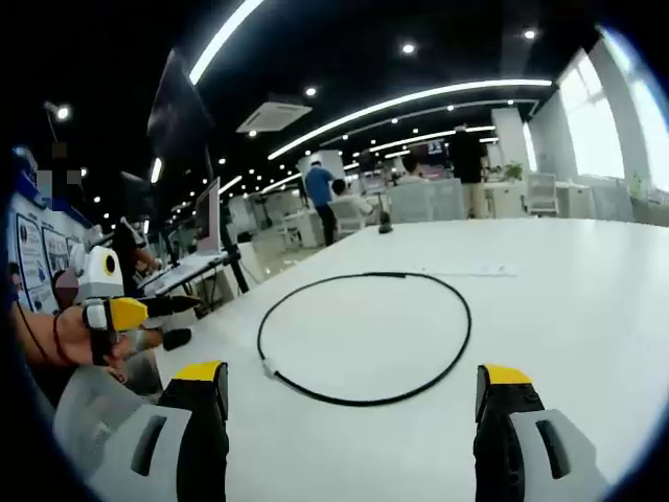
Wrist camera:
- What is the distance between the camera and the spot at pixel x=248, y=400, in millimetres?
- 238 millimetres
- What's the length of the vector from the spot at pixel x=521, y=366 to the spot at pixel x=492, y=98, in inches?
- 197.8 inches
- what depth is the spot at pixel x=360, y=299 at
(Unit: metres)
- 0.439 metres
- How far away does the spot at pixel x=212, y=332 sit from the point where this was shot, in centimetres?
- 42.0 centimetres
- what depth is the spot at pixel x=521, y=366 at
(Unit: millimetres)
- 183 millimetres
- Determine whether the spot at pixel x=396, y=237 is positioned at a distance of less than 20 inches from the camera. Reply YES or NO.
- NO
